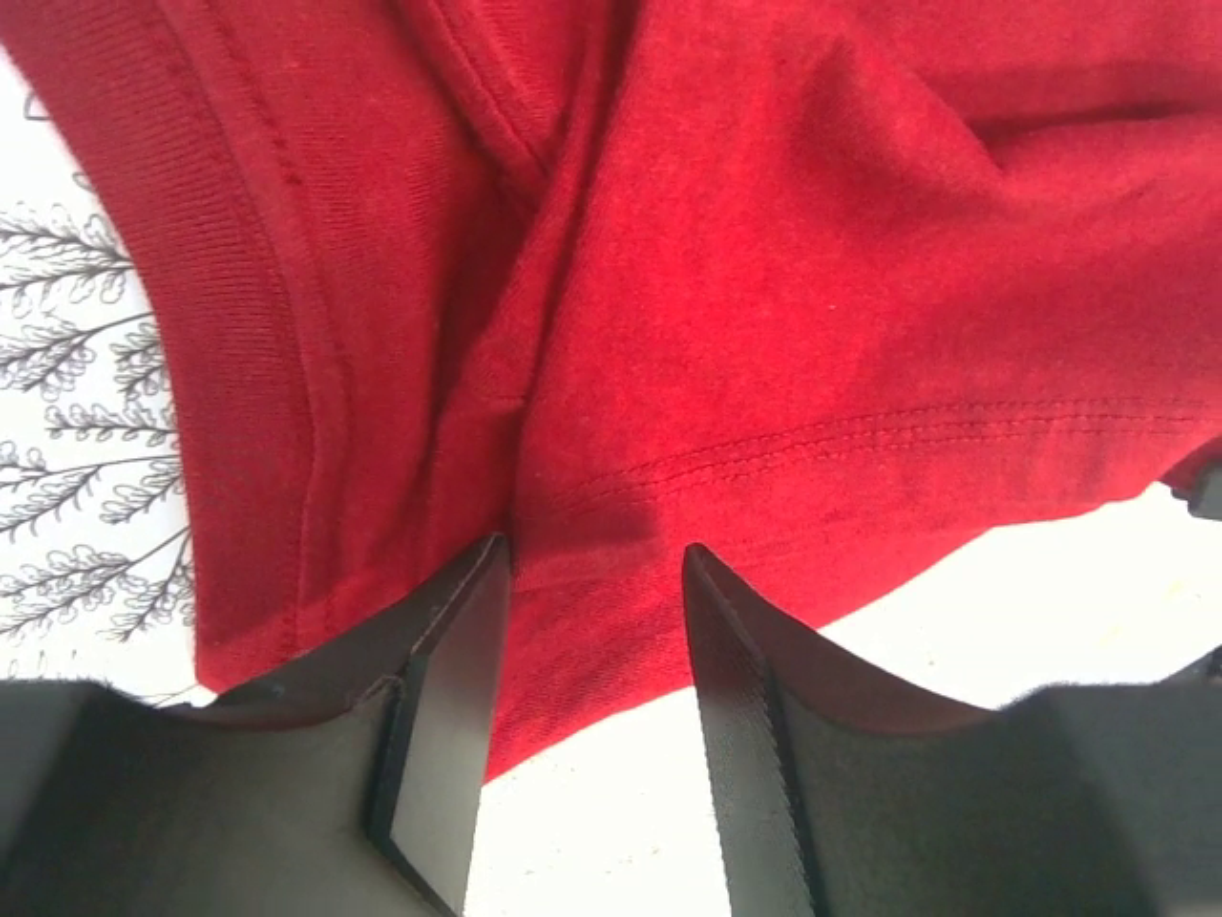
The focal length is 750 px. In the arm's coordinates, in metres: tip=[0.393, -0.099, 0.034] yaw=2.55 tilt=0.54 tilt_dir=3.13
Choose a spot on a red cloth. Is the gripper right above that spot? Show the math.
Red cloth: pixel (816, 287)
Going straight down, the gripper lands at: (582, 547)
Error right in the picture ≈ 0.053 m
Error up in the picture ≈ 0.045 m
Picture right, in the arm's axes = (cos(yaw), sin(yaw)) = (cos(2.55), sin(2.55)) = (-0.830, 0.558)
Picture up, in the arm's axes = (-sin(yaw), cos(yaw)) = (-0.558, -0.830)
Move = error right × picture right + error up × picture up = 0.053 × (-0.830, 0.558) + 0.045 × (-0.558, -0.830) = (-0.069, -0.008) m
Target = tip + move = (0.393, -0.099) + (-0.069, -0.008) = (0.324, -0.107) m
Length of the move = √((-0.069)² + (-0.008)²) = 0.069 m
Lined up (within 0.02 m)? 0.069 ≥ 0.02, so no
